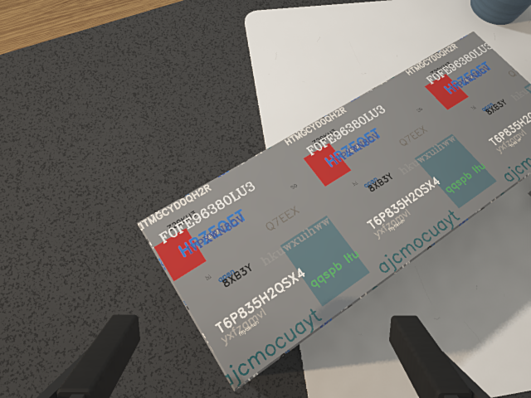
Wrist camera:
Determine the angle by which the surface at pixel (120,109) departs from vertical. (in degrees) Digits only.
90

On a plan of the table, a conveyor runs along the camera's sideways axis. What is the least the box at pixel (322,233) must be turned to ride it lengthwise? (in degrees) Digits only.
34

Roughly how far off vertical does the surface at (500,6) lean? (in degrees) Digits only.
5

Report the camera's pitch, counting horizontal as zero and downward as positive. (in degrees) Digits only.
68

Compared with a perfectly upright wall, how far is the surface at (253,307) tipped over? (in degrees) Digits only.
90

